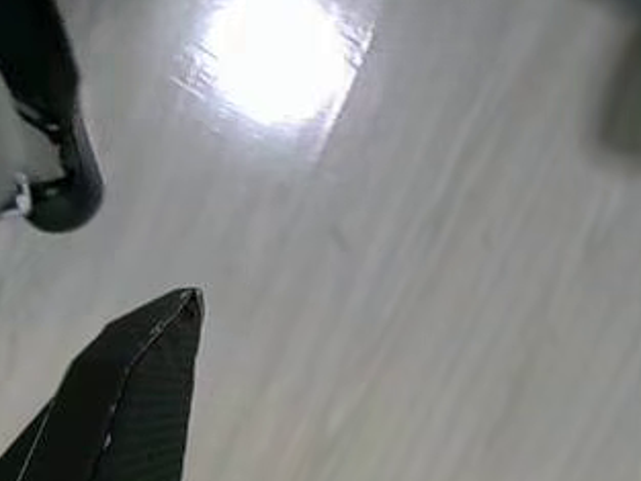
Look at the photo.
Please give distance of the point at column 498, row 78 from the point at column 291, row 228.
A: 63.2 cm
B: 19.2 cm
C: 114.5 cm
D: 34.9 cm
B
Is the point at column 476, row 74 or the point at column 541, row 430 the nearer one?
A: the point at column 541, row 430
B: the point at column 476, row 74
B
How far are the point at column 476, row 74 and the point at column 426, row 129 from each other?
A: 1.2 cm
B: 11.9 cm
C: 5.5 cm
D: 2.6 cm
C
